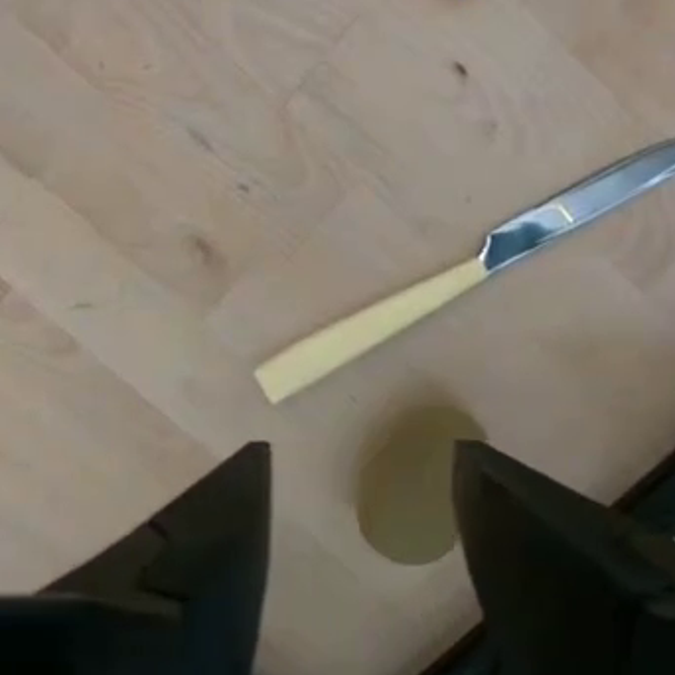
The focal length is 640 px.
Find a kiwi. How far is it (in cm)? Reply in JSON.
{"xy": [415, 484], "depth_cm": 26.5}
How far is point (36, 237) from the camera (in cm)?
28.8
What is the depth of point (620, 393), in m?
0.293
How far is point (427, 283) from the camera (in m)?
0.278
